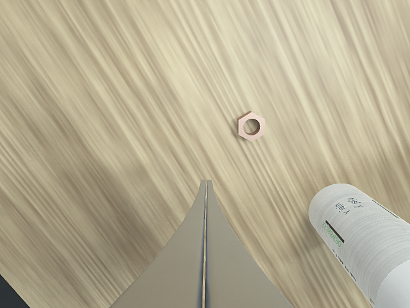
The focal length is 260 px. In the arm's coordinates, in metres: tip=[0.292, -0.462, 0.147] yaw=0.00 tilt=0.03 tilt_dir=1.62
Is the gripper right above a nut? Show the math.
Nut: at (256, 132)
Spot straight below the gripper: (207, 147)
Error right in the picture ≈ 0.049 m
Error up in the picture ≈ 0.019 m
Picture right, in the arm's axes = (cos(yaw), sin(yaw)) = (cos(0.00), sin(0.00)) = (1.000, 0.000)
Picture up, in the arm's axes = (-sin(yaw), cos(yaw)) = (0.000, 1.000)
Move = error right · picture right + error up · picture up = 0.049 · (1.000, 0.000) + 0.019 · (0.000, 1.000) = (0.049, 0.019) m
New position = tip + move = (0.292, -0.462) + (0.049, 0.019) = (0.341, -0.443) m
Distance to move = √(0.049² + 0.019²) = 0.053 m
Lined up (within 0.02 m)? 0.053 ≥ 0.02, so no
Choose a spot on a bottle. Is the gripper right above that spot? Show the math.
Bottle: at (366, 243)
Spot straight below the gripper: (207, 147)
Error right in the picture ≈ 0.123 m
Error up in the picture ≈ -0.049 m
Picture right, in the arm's axes = (cos(yaw), sin(yaw)) = (cos(0.00), sin(0.00)) = (1.000, 0.000)
Picture up, in the arm's axes = (-sin(yaw), cos(yaw)) = (0.000, 1.000)
Move = error right · picture right + error up · picture up = 0.123 · (1.000, 0.000) + (-0.049) · (0.000, 1.000) = (0.123, -0.049) m
New position = tip + move = (0.292, -0.462) + (0.123, -0.049) = (0.415, -0.511) m
Distance to move = √(0.123² + (-0.049)²) = 0.132 m
Lined up (within 0.02 m)? 0.132 ≥ 0.02, so no
